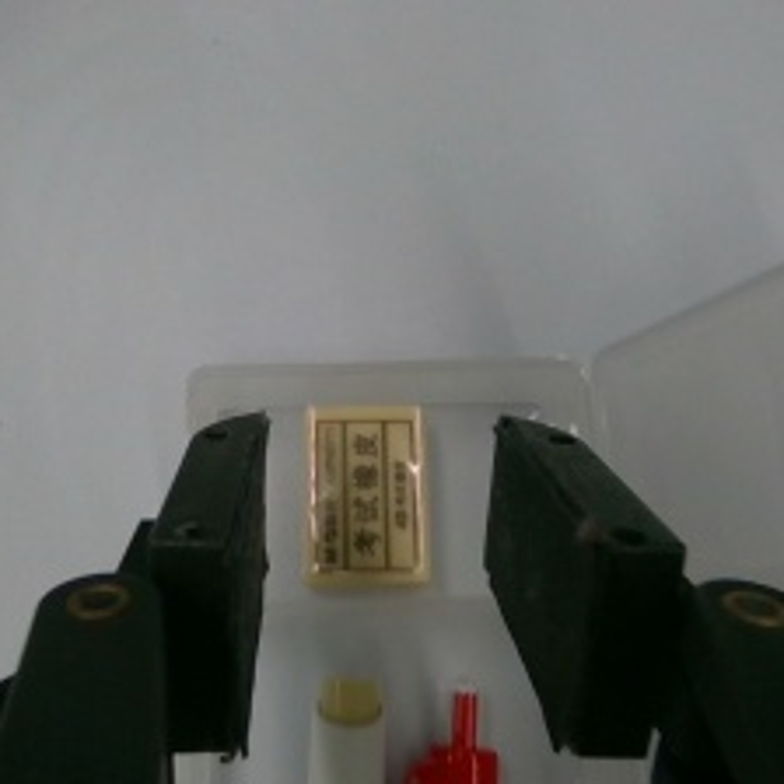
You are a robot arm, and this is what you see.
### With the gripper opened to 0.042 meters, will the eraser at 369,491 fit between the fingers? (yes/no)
yes

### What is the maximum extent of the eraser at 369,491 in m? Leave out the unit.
0.031

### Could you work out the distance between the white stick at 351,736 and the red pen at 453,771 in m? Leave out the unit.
0.017

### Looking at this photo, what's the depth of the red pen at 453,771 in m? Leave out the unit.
0.124

